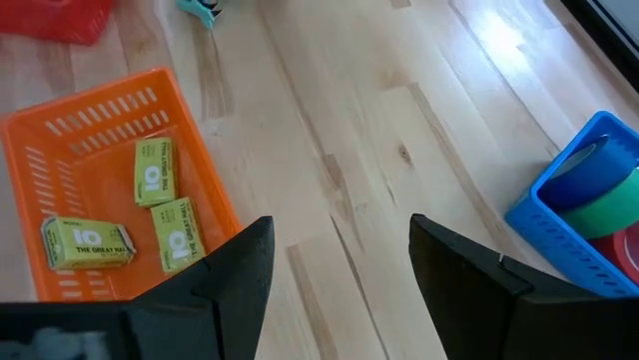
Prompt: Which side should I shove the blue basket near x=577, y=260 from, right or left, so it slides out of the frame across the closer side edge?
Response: Left.

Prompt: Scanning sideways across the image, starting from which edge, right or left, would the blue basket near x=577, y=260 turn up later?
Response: Left.

